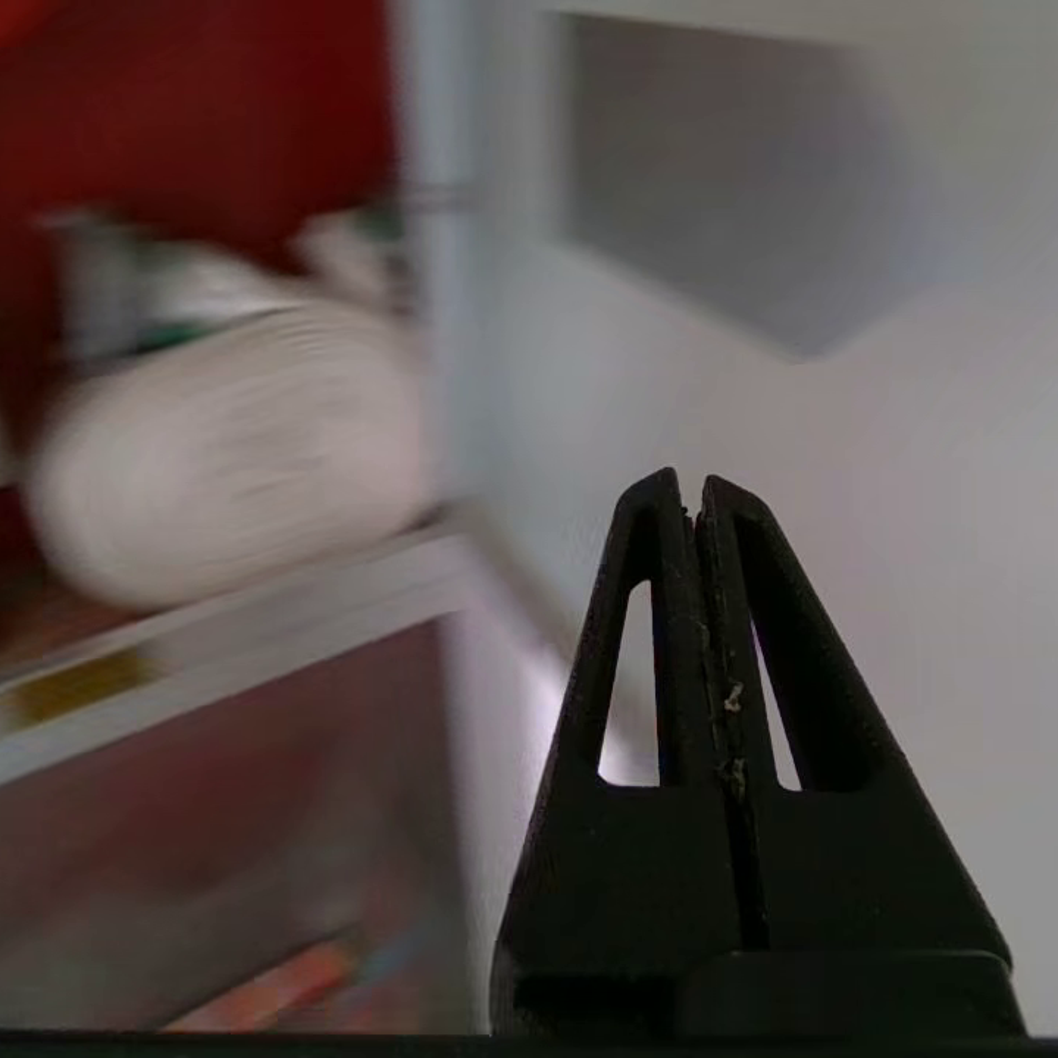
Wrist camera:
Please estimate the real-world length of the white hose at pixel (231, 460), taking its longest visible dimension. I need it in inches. My estimate is 11.1 in.
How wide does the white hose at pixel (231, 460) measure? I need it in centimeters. About 17.8 cm across.
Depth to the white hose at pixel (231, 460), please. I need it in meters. 0.694 m or so.
